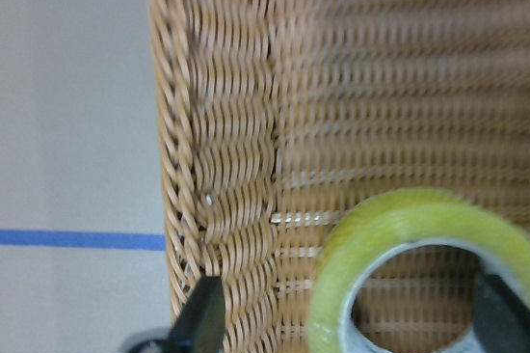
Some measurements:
Centering the claw on the brown wicker basket at <329, 79> means moving it 0.3 in to the left and 2.9 in up.
To be level with the brown wicker basket at <329, 79>, the gripper must still advance 3.8 in.
